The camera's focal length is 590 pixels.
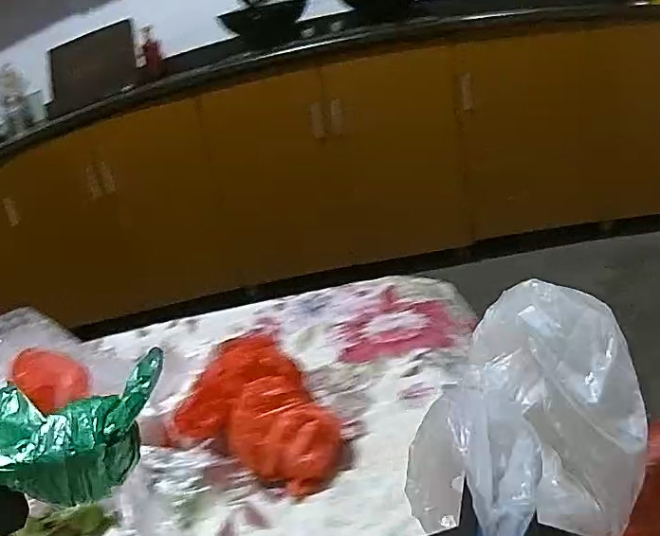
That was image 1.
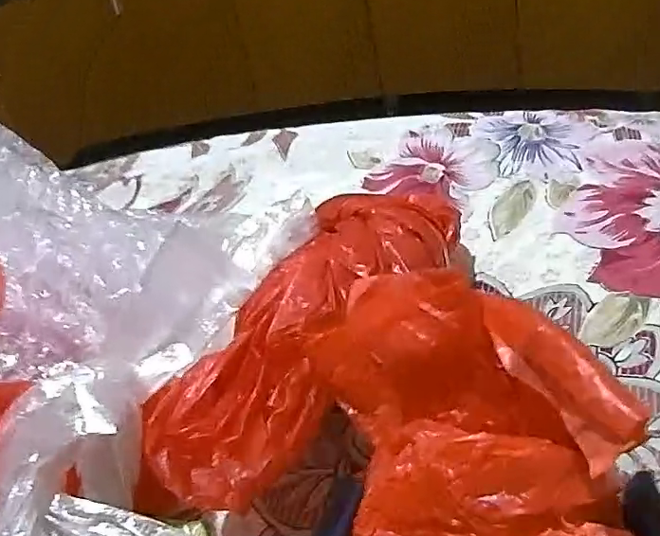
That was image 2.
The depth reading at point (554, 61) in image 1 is 1.57 meters.
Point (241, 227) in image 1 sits 1.85 meters from the camera.
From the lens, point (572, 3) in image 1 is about 1.97 meters away.
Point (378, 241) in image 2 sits 0.16 meters from the camera.
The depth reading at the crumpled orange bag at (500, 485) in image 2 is 0.08 meters.
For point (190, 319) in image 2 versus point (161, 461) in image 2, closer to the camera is point (161, 461) in image 2.
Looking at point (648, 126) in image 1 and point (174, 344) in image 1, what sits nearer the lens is point (174, 344) in image 1.
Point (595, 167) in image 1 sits 1.68 meters from the camera.
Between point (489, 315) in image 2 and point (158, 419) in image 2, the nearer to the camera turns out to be point (489, 315) in image 2.
